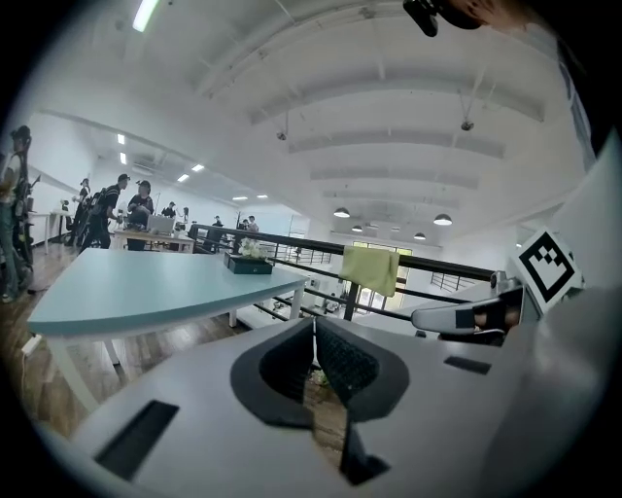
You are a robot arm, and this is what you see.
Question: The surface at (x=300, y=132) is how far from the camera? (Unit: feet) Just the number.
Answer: 10

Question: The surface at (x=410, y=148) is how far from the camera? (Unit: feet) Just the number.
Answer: 9

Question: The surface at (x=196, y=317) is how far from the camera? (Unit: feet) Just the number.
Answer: 1

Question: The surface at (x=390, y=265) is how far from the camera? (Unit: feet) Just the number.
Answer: 3

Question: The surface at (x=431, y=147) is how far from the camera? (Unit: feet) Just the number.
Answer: 8

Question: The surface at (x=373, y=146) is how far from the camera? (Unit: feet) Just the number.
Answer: 10

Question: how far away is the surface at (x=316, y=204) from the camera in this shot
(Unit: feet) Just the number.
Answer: 19

